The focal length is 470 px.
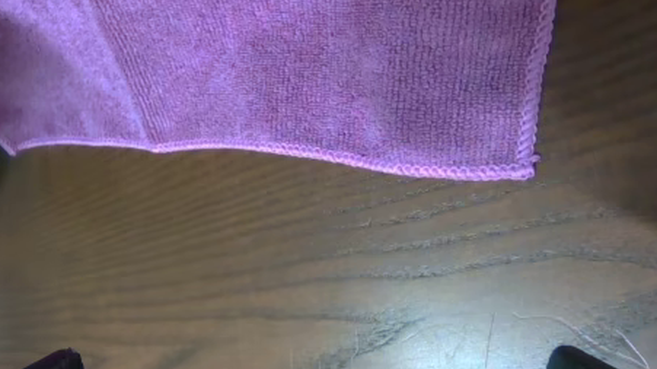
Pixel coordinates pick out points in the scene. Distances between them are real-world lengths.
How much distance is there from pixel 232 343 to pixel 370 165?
106 millimetres

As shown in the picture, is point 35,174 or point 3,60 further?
point 35,174

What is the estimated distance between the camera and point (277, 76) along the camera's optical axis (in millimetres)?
182

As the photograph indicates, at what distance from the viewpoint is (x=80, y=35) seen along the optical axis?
0.693 feet

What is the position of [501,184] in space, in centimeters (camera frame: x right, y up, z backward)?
(5.2, 0.0, -14.5)

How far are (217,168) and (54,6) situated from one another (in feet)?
0.34

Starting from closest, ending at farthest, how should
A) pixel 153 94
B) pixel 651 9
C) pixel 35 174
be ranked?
pixel 651 9
pixel 153 94
pixel 35 174

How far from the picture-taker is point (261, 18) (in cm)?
17.7

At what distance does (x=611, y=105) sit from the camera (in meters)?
0.13

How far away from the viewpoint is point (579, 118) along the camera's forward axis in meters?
0.13

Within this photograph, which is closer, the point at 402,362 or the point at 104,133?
the point at 402,362

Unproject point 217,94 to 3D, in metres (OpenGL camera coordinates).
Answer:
(-0.045, 0.037, -0.194)

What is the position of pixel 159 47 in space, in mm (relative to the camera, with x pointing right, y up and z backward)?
(-71, 57, -198)

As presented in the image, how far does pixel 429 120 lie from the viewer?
154 mm

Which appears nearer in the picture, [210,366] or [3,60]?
[210,366]

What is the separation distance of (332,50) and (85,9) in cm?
11.5

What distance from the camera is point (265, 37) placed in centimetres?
17.9

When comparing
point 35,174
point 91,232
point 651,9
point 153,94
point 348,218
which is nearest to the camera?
point 651,9

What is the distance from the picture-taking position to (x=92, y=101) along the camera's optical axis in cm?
22.7

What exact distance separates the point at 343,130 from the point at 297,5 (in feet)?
0.15

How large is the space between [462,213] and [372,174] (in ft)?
0.11

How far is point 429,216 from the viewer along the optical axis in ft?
0.52

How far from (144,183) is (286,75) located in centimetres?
9.8
